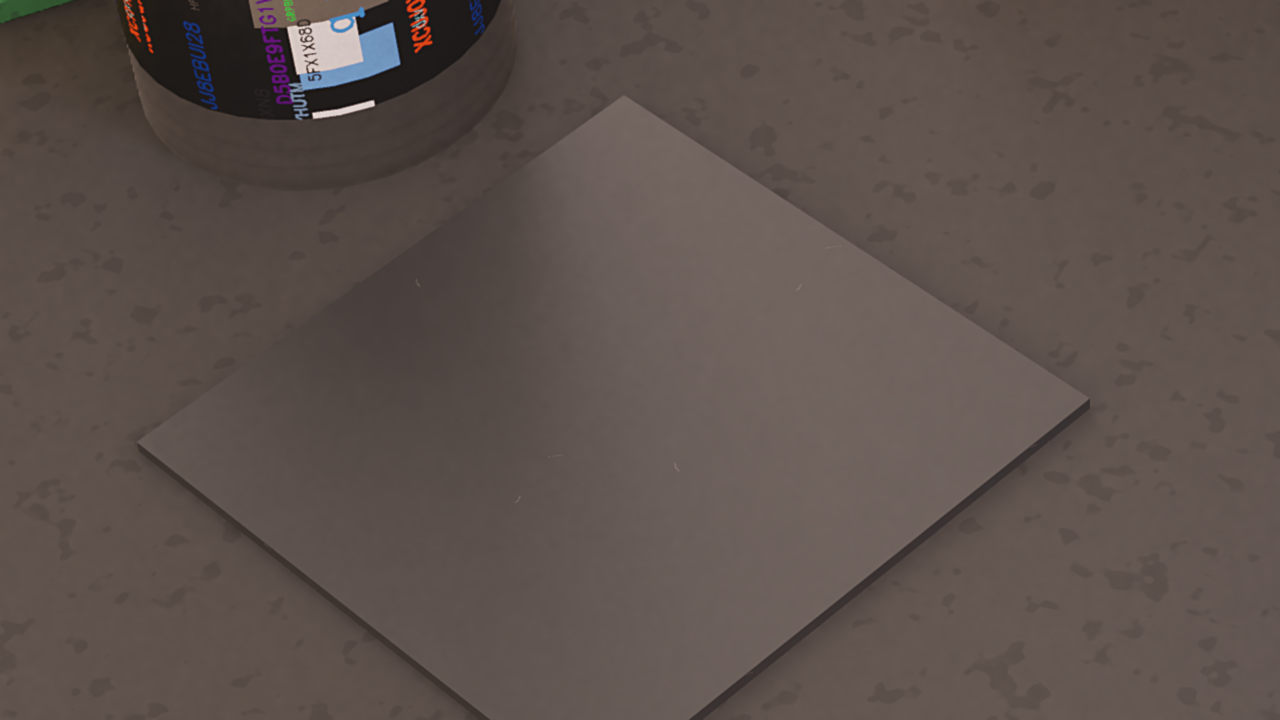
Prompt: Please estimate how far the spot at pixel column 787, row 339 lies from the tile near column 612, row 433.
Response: 30 mm.

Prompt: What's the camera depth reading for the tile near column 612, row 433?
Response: 636 mm.

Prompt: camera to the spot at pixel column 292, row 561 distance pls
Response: 625 mm.

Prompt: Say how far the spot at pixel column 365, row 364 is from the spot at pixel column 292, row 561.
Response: 39 mm.

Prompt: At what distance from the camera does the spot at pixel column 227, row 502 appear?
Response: 634 mm.

